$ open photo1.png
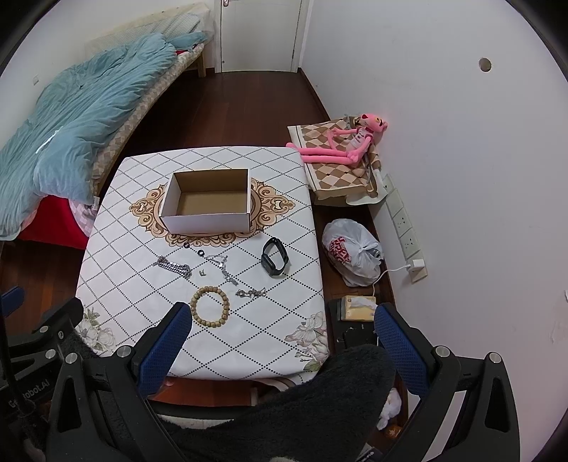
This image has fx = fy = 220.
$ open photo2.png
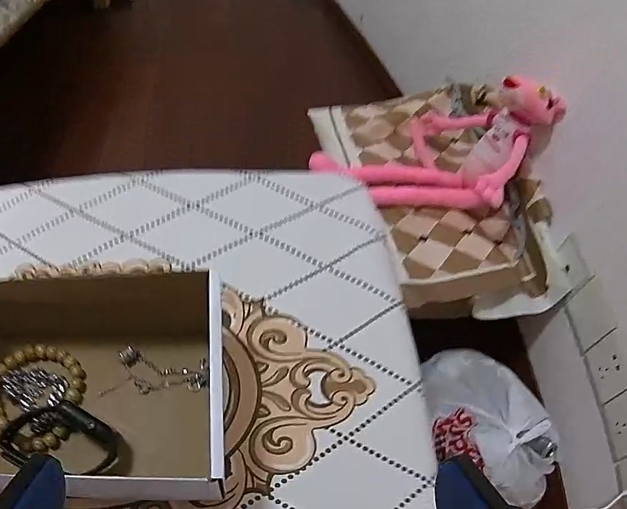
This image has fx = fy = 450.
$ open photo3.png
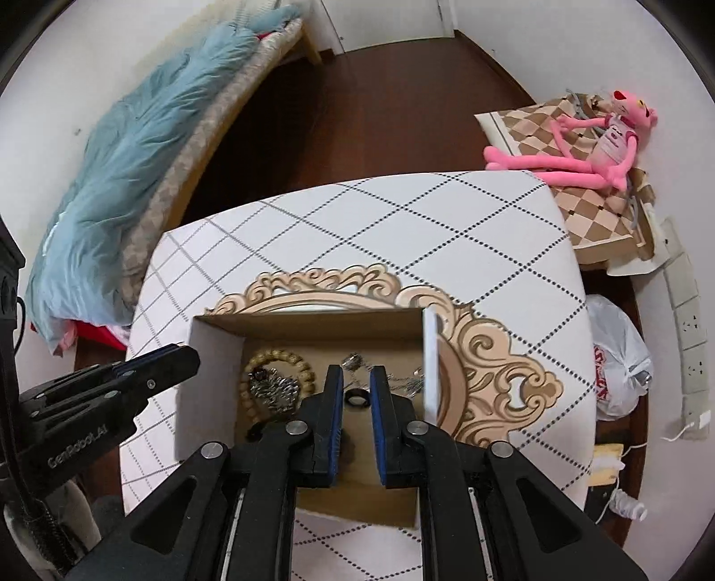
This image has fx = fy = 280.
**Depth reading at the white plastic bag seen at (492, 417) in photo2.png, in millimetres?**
About 577 mm

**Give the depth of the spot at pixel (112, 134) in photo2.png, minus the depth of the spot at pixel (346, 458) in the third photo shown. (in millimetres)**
944 mm

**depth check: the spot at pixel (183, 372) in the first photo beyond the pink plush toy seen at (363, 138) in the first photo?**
No

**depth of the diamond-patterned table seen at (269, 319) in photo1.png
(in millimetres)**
About 375 mm

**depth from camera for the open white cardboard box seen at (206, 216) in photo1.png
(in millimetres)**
About 385 mm

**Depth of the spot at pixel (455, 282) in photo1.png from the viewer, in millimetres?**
About 476 mm

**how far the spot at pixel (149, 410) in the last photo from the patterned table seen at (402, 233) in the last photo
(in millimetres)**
About 365 mm

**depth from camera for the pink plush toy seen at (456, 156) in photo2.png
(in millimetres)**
About 835 mm

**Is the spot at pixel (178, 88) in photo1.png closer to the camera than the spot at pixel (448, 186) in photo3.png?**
No

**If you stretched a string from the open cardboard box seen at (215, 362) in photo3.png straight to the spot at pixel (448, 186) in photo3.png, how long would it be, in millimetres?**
About 266 mm

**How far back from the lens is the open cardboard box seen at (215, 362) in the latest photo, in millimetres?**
About 204 mm

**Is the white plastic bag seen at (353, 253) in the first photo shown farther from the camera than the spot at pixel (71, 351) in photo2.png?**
Yes

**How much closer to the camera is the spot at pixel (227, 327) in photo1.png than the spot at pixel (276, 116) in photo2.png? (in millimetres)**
895 mm

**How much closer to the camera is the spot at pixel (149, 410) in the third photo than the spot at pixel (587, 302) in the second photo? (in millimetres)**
342 mm

